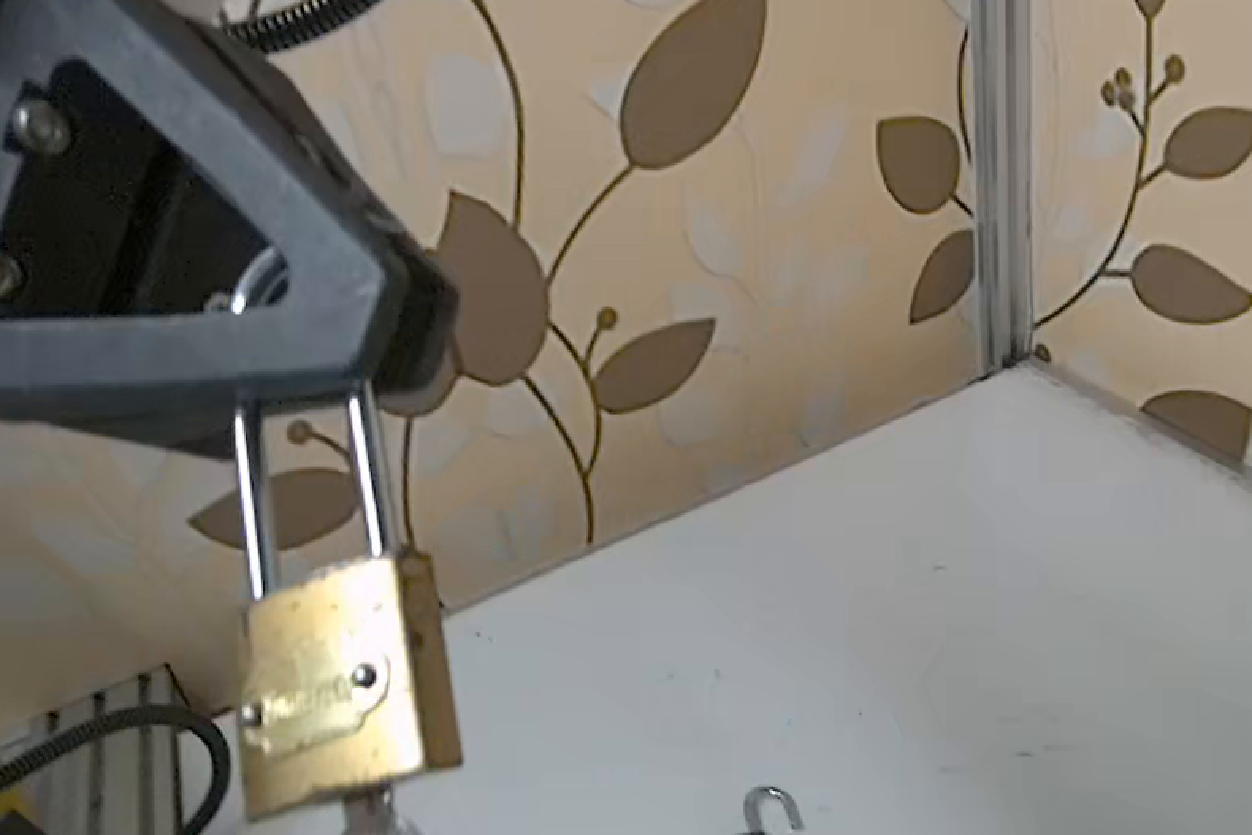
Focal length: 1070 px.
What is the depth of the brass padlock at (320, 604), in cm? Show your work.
Actual span ≈ 2.5 cm
Edges: (246, 616), (435, 587)
Span in pixels = sqrt((435 - 246)^2 + (616 - 587)^2) = 191 px
Depth = focal length * actual span / span in pixels = 1070 * 2.5 / 191 = 14.0 cm
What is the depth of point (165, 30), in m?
0.153
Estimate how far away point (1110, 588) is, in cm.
66.5
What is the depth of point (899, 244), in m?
0.897
